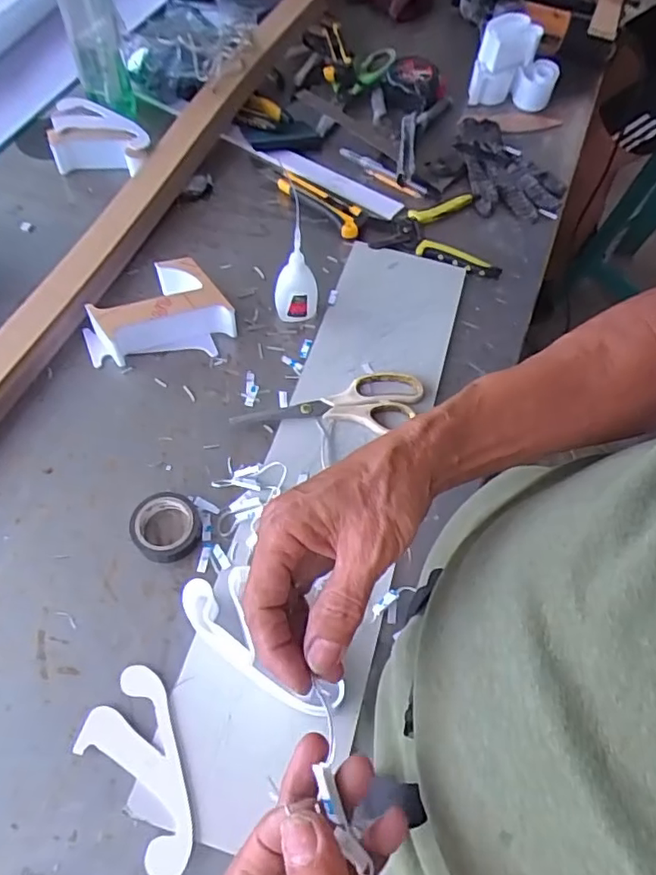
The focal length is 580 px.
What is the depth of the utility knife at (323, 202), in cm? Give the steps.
Opposite edges: (284, 173), (360, 231)
Actual size across the line of sight ≈ 11.9 cm
Size in pixels = √((360 - 284)² + (231 - 173)²) = 96 px
Distance from the camera = focal length × actual size / size in pixels = 580 × 11.9 / 96 = 71.9 cm
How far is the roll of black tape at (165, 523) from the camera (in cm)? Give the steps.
Opposite edges: (129, 527), (201, 527)
Actual size across the line of sight ≈ 6.2 cm
Size in pixels = 201 - 129 = 72 px
Distance from the camera = focal length × actual size / size in pixels = 580 × 6.2 / 72 = 49.9 cm
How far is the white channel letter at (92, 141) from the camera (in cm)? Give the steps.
Opposite edges: (47, 137), (150, 137)
Actual size across the line of sight ≈ 12.7 cm
Size in pixels = 150 - 47 = 103 px
Distance from the camera = focal length × actual size / size in pixels = 580 × 12.7 / 103 = 71.5 cm
